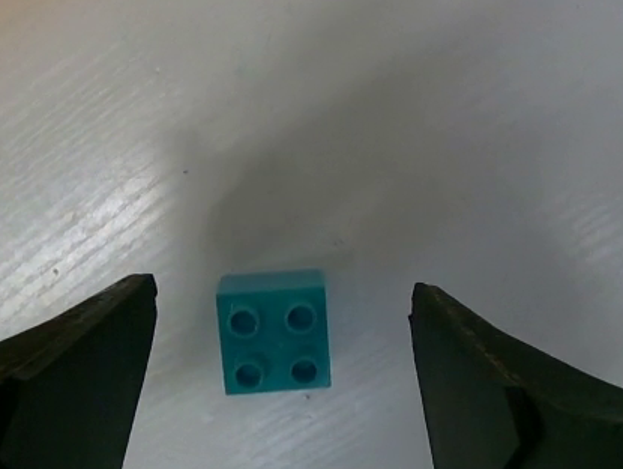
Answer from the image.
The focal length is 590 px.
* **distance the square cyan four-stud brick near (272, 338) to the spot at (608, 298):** 11.2 centimetres
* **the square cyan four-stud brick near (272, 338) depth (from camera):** 16.9 centimetres
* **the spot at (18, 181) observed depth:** 17.6 centimetres
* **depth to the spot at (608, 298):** 19.4 centimetres
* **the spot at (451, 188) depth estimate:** 18.4 centimetres
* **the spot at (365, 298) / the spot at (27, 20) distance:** 13.1 centimetres
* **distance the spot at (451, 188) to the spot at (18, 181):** 13.2 centimetres
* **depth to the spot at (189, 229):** 18.2 centimetres
